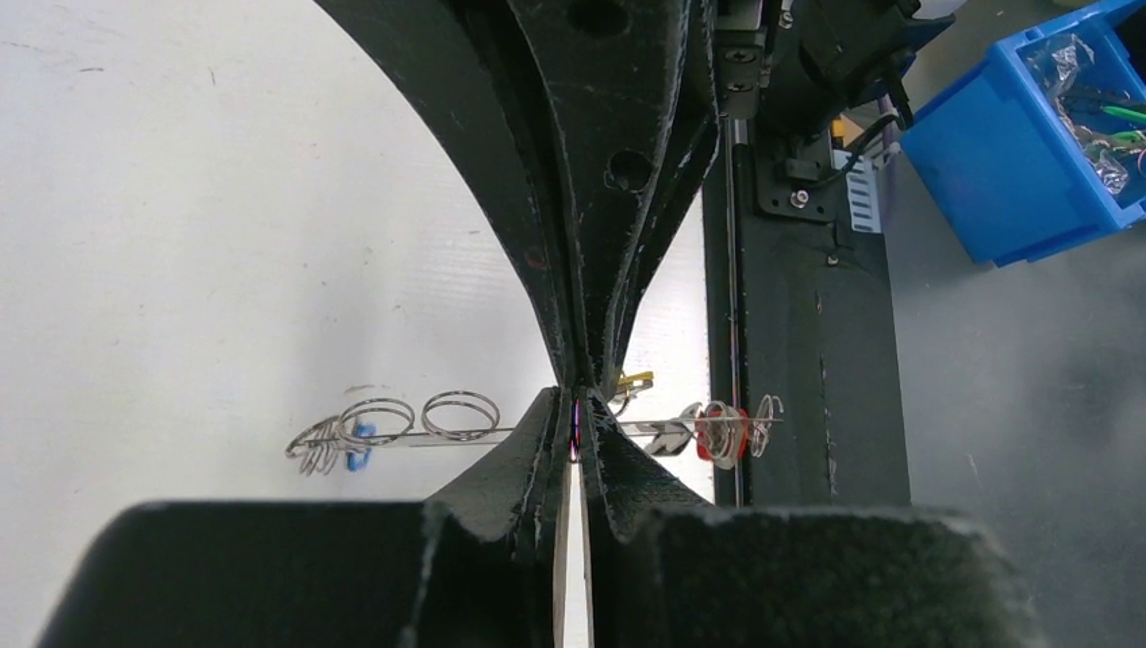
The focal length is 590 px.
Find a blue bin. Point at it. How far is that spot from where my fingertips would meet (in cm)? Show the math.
Where the fingertips would meet: at (574, 402), depth ≈ 14.9 cm
Blue bin: at (1020, 195), depth ≈ 43.5 cm
Forward = object depth - fingertip depth = 43.5 - 14.9 = 28.6 cm
Right of the fingertips ≈ 33.2 cm
Down from the fingertips ≈ -11.9 cm
Total distance = √(forward² + right² + down²) = √(28.6² + 33.2² + (-11.9)²) = 45.4 cm
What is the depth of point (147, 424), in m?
0.328
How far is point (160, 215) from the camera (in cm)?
35.8
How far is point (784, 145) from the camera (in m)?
0.470
